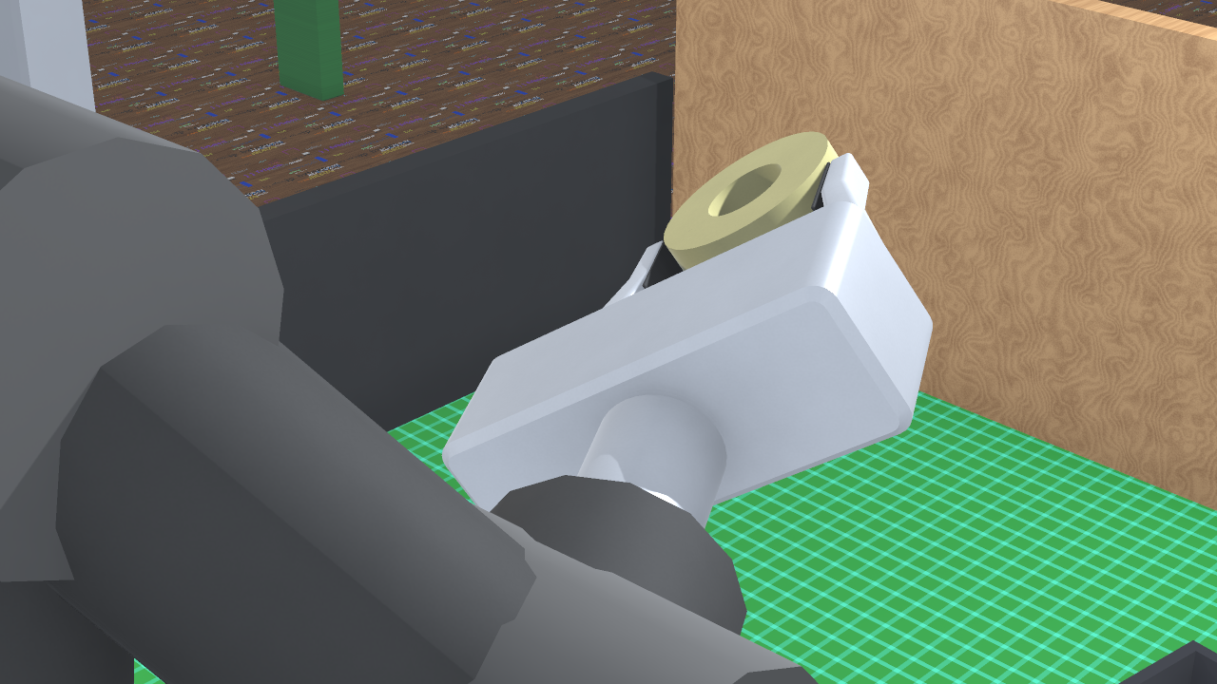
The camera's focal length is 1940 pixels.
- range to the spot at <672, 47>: 433.6 centimeters.
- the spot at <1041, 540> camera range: 109.9 centimeters.
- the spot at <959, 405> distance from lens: 123.7 centimeters.
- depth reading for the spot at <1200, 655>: 96.3 centimeters.
